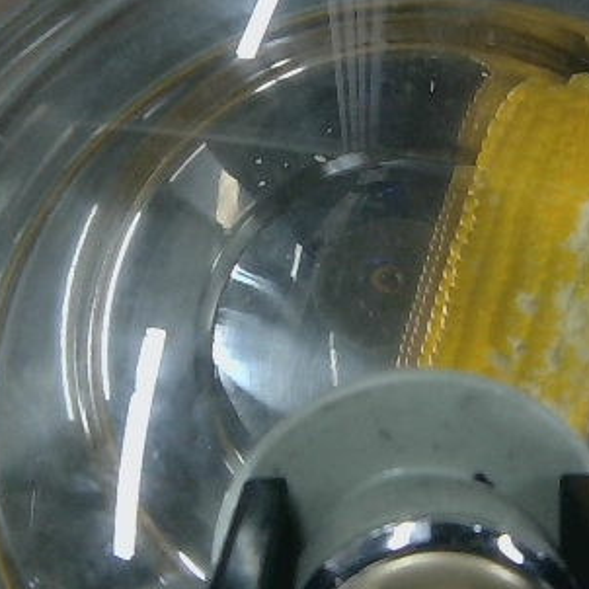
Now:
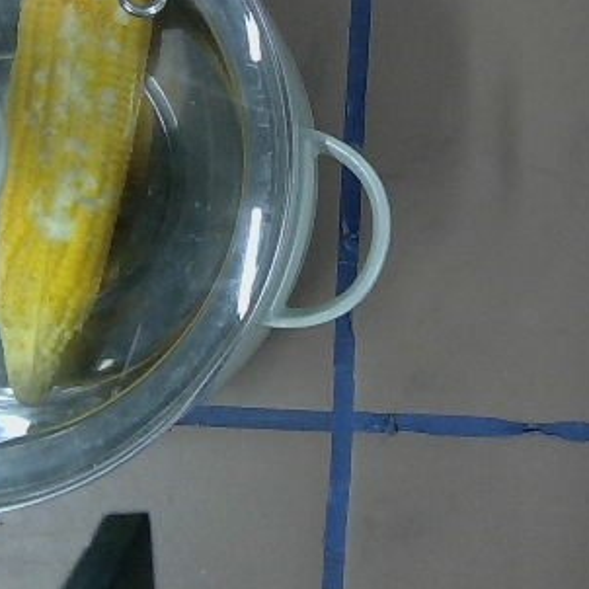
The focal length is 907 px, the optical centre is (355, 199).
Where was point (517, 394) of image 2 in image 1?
out of view
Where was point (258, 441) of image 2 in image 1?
out of view
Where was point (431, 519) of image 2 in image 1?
out of view
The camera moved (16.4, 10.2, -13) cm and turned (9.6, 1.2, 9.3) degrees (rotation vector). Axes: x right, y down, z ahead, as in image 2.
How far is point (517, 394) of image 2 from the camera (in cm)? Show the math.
Match in image 1: out of view, so can't triangulate
Depth by eye ≈ 43.6 cm
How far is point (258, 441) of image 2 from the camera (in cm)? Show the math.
Match in image 1: out of view, so can't triangulate
Depth by eye ≈ 43.4 cm
